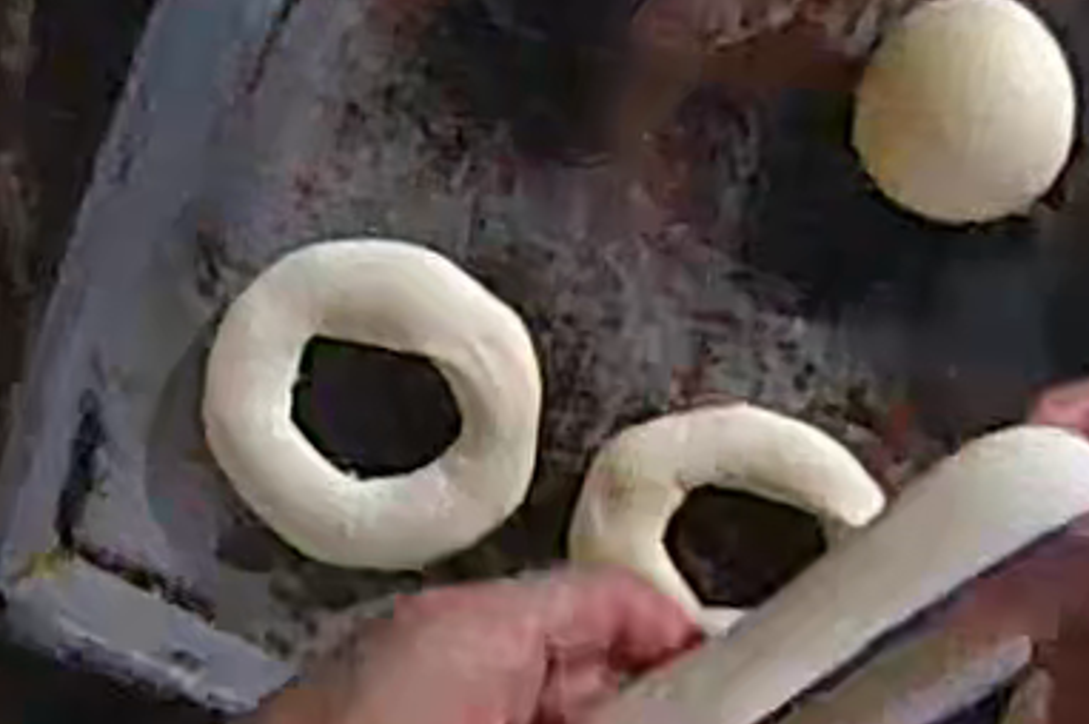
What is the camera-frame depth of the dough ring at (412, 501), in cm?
52.8
